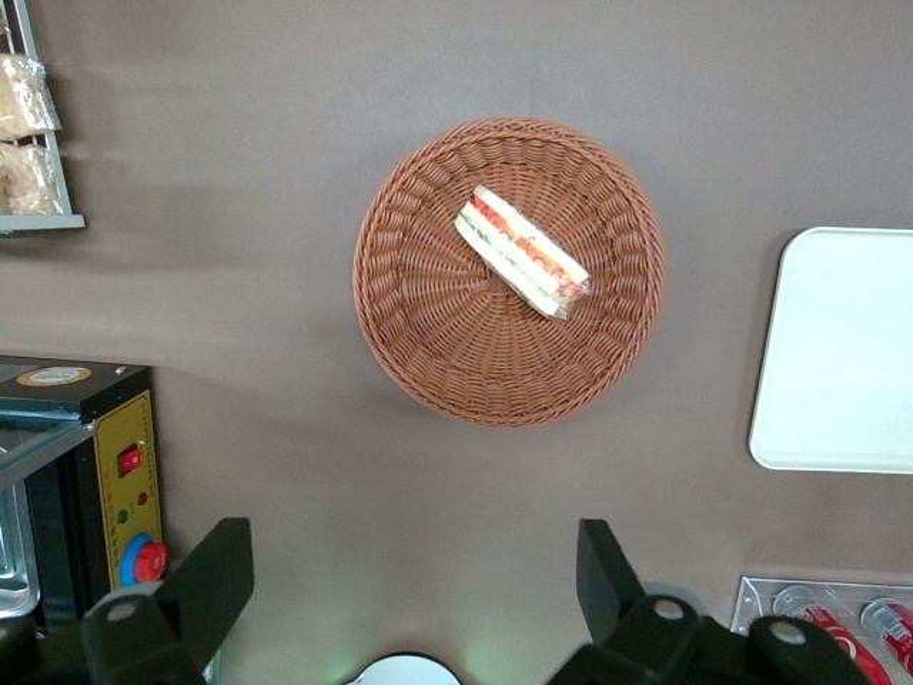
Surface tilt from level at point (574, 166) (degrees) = 64
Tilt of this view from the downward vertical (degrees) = 14
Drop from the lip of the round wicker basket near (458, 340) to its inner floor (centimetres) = 5
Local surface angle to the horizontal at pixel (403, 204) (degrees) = 60
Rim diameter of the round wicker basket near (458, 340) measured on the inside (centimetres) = 27
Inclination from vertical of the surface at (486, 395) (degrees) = 40
